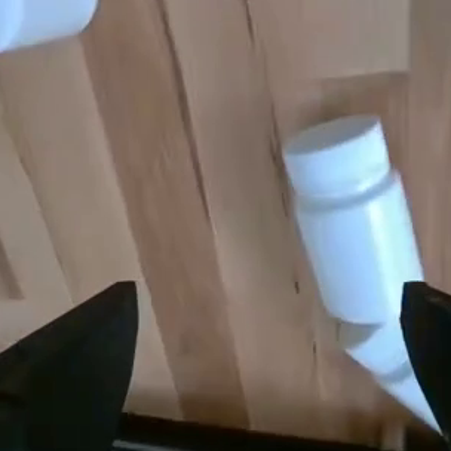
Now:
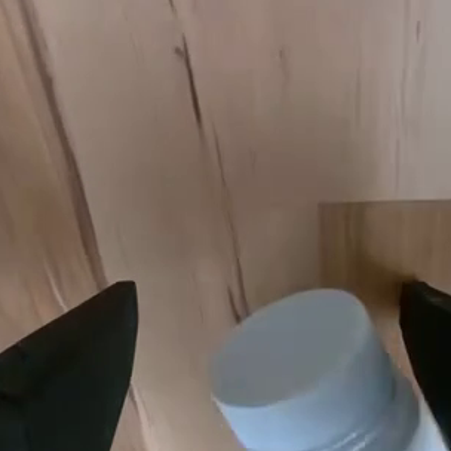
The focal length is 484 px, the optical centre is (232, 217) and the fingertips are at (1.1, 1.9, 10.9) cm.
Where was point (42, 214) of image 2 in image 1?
[158, 105]
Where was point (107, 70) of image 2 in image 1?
[199, 8]
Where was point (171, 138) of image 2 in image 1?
[235, 49]
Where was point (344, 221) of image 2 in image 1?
[337, 88]
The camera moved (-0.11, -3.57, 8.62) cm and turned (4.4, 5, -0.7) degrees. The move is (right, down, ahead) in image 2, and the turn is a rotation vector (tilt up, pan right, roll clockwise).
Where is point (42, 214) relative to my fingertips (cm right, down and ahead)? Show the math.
Match in image 1: (158, 105)
Lens distortion: small
Corrected for the turn = (158, 105) rotated by (-4.4, -5, 0.7) degrees = (117, 141)
Shift in x = 117 - 42 = 75 px
Pixels from centre = 117 - 232 = -115 px
Depth = (focal length * move right - pixels from centre * move ahead) / shift = (484 * (-0.11) - (-115) * 8.62) / 75 = (-53.24 - (-991.3)) / 75 = 938.06 / 75 = 12.5 cm
Right of the camera = (x - centre x) * depth / focal length = (42 - 232) * 12.5 / 484 = -4.9 cm
Down from the camera = (y - centre y) * depth / focal length = (214 - 217) * 12.5 / 484 = -0.1 cm
From the fingertips = (right, down, depth) - fingertips = (-4.9, -0.1, 12.5) - (1.1, 1.9, 10.9) = (-6.0, -2.0, 1.6) cm
Between the fingers? no
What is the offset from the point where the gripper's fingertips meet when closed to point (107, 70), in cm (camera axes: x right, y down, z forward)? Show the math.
Match in image 1: (199, 8)
Lens distortion: small
Corrected for the turn = (199, 8) rotated by (-4.4, -5, 0.7) degrees = (160, 48)
Shift in x = 160 - 107 = 53 px
Pixels from centre = 160 - 232 = -72 px
Depth = (focal length * move right - pixels from centre * move ahead) / shift = (484 * (-0.11) - (-72) * 8.62) / 53 = (-53.24 - (-620.64)) / 53 = 567.4 / 53 = 10.7 cm
Right of the camera = (x - centre x) * depth / focal length = (107 - 232) * 10.7 / 484 = -2.8 cm
Down from the camera = (y - centre y) * depth / focal length = (70 - 217) * 10.7 / 484 = -3.2 cm
From the fingertips = (right, down, depth) - fingertips = (-2.8, -3.2, 10.7) - (1.1, 1.9, 10.9) = (-3.9, -5.1, -0.2) cm
Between the fingers? no
